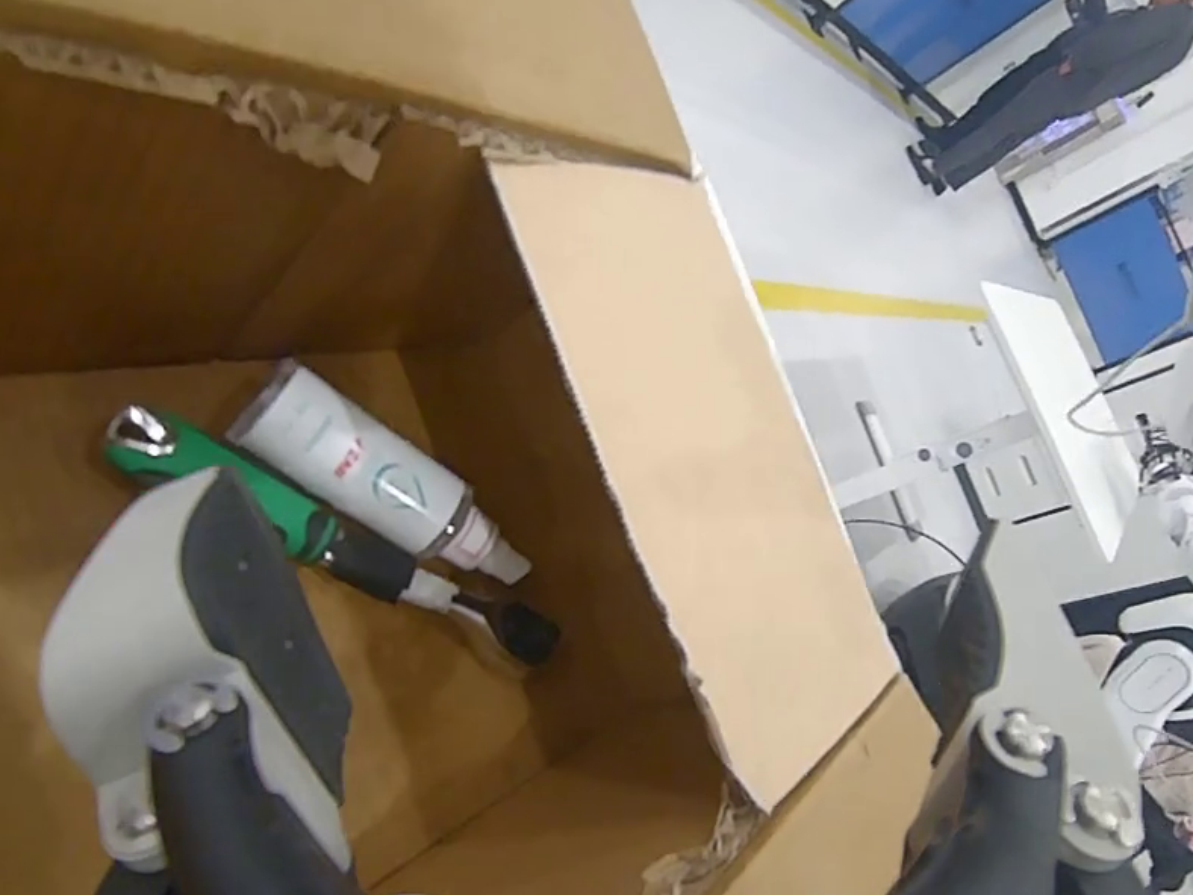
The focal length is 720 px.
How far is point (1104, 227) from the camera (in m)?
6.38
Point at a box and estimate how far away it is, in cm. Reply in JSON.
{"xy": [77, 55], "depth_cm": 14.4}
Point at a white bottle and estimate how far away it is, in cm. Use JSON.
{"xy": [300, 426], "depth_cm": 27.5}
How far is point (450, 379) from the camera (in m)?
0.38
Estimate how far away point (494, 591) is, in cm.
36.0
